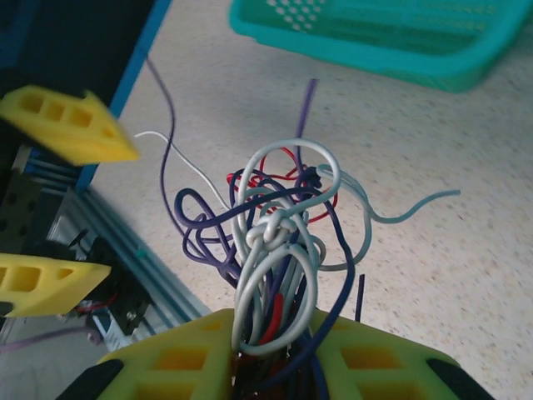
TCP to the teal basket at column 443, row 45, side/vertical/depth components in centimeters?
=> right 16.1 cm, up 7.1 cm, forward 26.7 cm
